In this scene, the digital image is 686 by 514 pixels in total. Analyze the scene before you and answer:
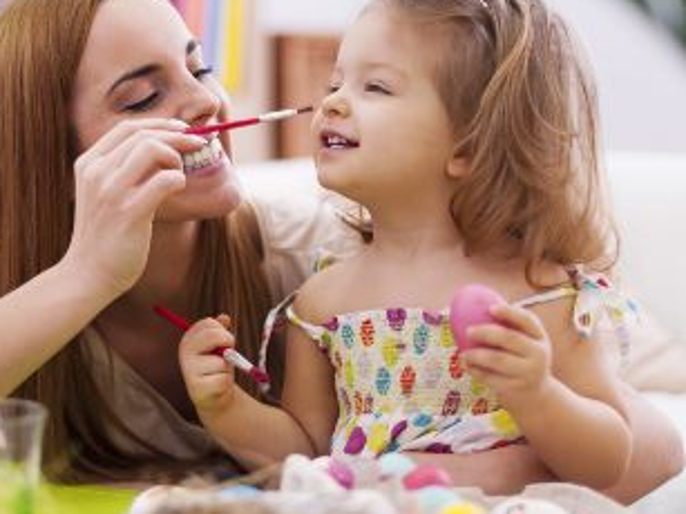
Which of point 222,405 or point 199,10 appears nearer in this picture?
point 222,405

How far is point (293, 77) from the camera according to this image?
4.36 metres

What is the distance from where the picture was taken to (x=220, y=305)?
185 centimetres

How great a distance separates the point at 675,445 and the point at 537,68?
1.31 feet

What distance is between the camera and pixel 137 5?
70.1 inches

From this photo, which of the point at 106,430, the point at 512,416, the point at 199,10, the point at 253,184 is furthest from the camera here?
the point at 199,10

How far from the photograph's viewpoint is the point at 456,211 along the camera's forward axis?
162cm

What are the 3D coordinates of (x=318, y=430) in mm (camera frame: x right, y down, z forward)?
(-25, 177, 1667)

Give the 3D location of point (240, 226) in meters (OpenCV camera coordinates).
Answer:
(-0.12, -0.03, 1.88)

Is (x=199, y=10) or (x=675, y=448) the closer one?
(x=675, y=448)

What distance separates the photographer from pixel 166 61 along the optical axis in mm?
1753

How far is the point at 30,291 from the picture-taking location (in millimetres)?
1545

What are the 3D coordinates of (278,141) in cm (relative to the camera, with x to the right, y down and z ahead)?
(-17, -31, 436)

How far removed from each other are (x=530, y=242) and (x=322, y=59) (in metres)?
2.79

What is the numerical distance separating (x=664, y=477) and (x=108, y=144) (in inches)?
25.3

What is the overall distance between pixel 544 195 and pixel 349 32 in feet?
0.83

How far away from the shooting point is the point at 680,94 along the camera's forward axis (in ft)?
12.1

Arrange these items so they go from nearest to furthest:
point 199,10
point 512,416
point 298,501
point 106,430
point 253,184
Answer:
point 298,501
point 512,416
point 106,430
point 253,184
point 199,10

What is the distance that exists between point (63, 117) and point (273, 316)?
33 centimetres

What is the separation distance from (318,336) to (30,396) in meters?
0.33

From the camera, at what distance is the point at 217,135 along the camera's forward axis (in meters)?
1.79

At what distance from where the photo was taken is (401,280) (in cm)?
164

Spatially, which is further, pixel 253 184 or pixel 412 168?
pixel 253 184
